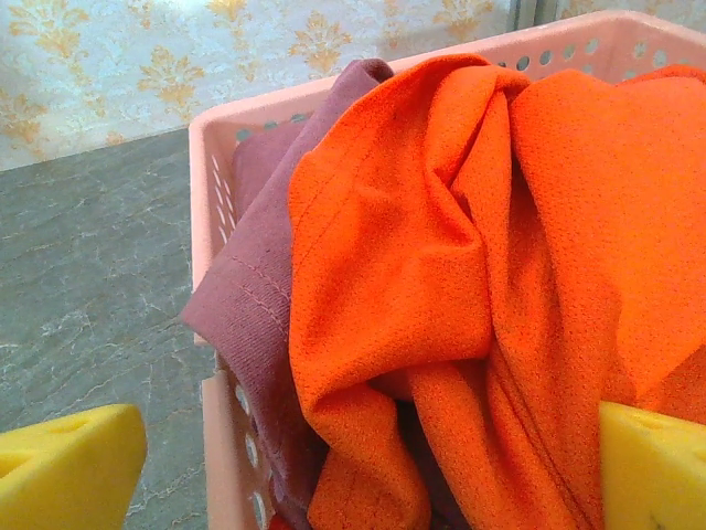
- Which sits further from the lens, the point at x=656, y=504 or the dusty mauve shirt seen at x=258, y=276? Format: JSON
- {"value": "dusty mauve shirt seen at x=258, y=276"}
- Which sits further from the lens, the pink lattice basket wall seen at x=227, y=441 or the point at x=95, y=242? Format: JSON
- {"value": "point at x=95, y=242"}
- Which sits further from the lens, the crumpled bright orange t-shirt seen at x=474, y=253 or the point at x=10, y=331? Format: JSON
- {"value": "point at x=10, y=331"}
- Which sits further from the lens, the point at x=129, y=88 or the point at x=160, y=334? Format: JSON
- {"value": "point at x=129, y=88"}
- How far off is the point at x=613, y=34 from whoever took this picture? Report lengths in millimeters. Format: JSON
- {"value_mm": 240}
